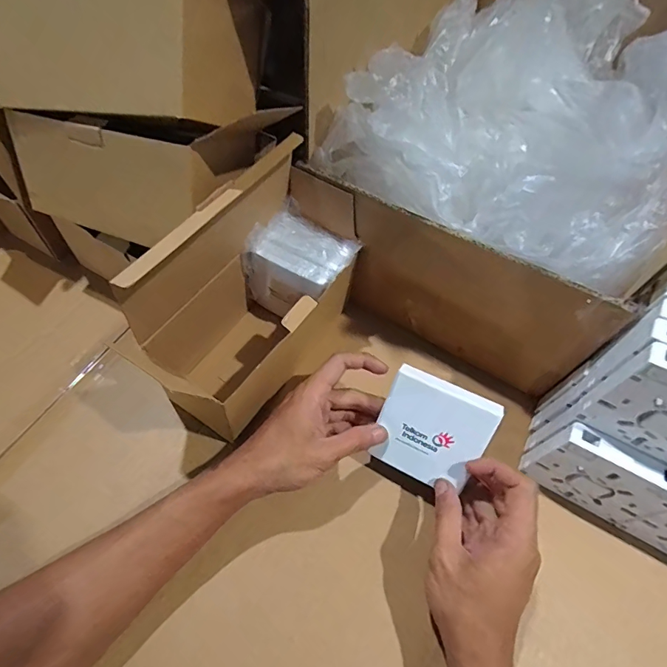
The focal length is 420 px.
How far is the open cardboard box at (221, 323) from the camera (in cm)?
38.4
